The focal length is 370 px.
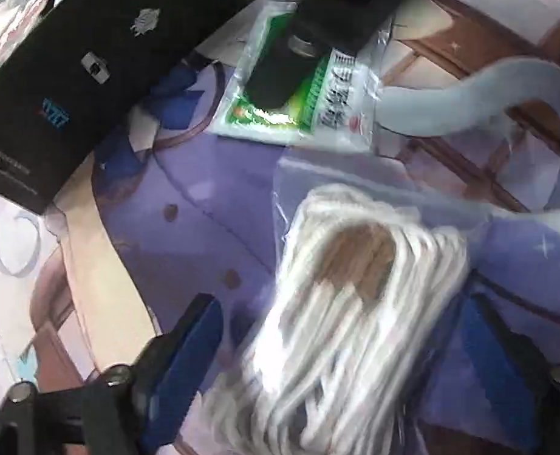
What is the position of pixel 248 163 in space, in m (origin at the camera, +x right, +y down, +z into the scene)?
(-0.013, -0.026, 0.150)

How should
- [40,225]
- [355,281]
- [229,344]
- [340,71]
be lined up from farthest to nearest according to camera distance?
[40,225], [340,71], [229,344], [355,281]

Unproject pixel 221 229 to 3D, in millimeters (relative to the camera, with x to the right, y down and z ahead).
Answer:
(-23, 1, 145)

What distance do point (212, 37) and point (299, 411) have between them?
0.586 feet

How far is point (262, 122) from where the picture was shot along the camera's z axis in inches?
6.04

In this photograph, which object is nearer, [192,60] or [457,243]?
[457,243]

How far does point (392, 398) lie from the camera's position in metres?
0.098

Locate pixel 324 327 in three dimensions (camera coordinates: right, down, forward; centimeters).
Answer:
(1.2, 2.9, 10.5)

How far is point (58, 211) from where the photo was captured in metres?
0.171

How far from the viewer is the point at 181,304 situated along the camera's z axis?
14.0cm

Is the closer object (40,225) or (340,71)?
(340,71)

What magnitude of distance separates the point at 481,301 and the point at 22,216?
0.739 ft

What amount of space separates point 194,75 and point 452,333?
163mm

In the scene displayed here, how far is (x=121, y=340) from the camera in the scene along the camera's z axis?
14.2 cm

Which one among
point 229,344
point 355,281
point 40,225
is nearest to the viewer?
point 355,281

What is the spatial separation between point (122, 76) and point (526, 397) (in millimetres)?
196

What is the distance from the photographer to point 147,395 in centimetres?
7.4

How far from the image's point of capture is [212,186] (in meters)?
0.151

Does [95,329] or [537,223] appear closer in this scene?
[537,223]

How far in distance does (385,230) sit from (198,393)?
3.54 inches

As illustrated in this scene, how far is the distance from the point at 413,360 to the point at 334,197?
0.189 ft

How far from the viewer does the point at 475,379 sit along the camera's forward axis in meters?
0.106

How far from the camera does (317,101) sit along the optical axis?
0.150 m
